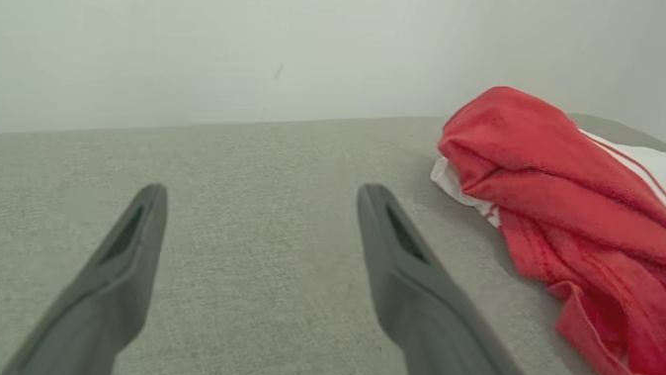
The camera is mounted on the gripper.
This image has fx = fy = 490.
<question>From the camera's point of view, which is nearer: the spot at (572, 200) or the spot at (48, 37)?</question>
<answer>spot at (572, 200)</answer>
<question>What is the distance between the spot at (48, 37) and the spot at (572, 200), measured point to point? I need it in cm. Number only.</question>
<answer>47.3</answer>
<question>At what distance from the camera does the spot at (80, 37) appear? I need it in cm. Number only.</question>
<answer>46.0</answer>
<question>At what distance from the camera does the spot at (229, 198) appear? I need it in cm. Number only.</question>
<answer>29.8</answer>
